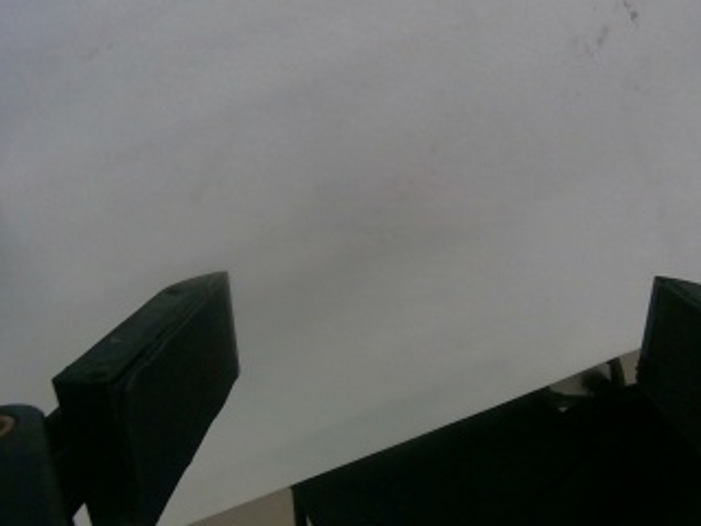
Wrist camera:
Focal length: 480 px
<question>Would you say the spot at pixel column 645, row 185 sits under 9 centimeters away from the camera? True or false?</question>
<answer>False</answer>
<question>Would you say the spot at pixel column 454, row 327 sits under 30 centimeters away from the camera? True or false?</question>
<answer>True</answer>
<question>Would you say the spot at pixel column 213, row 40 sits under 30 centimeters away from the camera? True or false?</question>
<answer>True</answer>
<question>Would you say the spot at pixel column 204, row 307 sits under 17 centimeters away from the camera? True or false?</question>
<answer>True</answer>
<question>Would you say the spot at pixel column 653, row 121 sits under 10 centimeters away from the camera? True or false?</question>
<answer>False</answer>
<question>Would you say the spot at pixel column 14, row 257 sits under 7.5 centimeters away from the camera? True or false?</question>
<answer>False</answer>
